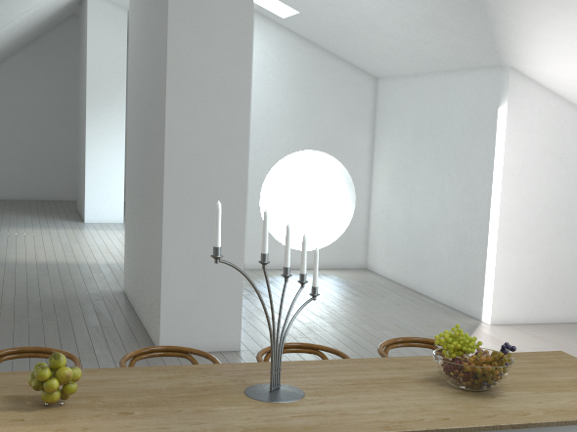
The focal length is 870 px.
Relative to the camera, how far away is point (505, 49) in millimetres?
8205

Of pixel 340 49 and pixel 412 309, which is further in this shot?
pixel 340 49

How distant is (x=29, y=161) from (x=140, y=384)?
1639 cm

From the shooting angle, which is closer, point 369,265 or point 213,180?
point 213,180

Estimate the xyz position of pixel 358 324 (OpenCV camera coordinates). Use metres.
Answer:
(0.70, 1.09, 8.63)

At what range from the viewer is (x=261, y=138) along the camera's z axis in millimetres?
11433

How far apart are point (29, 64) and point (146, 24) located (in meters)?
11.8

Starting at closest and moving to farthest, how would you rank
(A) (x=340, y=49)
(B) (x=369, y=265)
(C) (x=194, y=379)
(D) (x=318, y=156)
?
(C) (x=194, y=379)
(A) (x=340, y=49)
(B) (x=369, y=265)
(D) (x=318, y=156)

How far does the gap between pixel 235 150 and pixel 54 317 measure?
2638 millimetres

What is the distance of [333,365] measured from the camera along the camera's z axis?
4255mm

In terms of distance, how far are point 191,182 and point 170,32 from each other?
3.98 ft

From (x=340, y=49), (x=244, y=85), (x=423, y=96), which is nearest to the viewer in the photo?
(x=244, y=85)

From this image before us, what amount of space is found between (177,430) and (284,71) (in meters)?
8.61

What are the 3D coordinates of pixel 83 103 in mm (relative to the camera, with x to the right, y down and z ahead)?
(-3819, -2103, 16141)

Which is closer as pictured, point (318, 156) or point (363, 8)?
point (363, 8)

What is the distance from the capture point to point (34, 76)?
19071mm

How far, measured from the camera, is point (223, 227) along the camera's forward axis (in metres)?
7.29

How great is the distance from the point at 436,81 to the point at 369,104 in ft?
5.88

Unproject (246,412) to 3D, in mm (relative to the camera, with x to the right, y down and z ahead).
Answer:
(-169, 799, 3492)

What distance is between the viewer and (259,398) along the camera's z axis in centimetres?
367

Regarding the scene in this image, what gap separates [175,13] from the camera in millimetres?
6967

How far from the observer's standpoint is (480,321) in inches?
357

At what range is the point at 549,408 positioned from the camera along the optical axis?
374 centimetres
